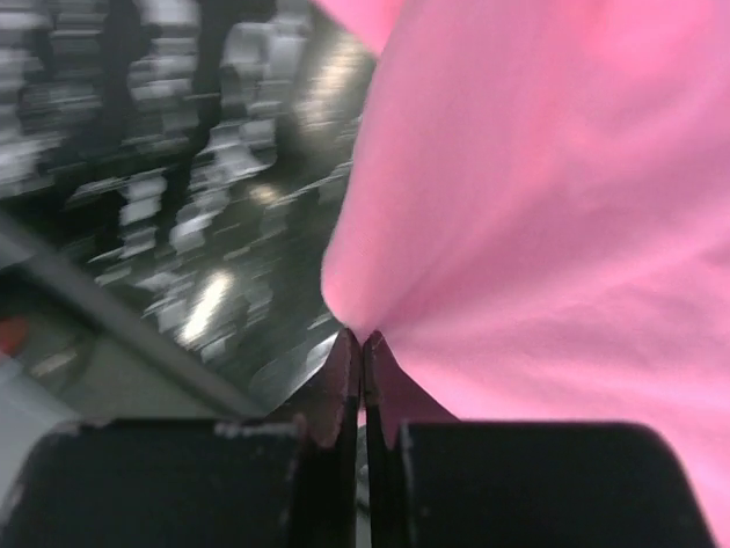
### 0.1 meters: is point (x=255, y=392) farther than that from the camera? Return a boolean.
true

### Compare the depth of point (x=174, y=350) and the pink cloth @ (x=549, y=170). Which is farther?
point (x=174, y=350)

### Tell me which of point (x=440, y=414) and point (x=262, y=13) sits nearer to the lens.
point (x=440, y=414)

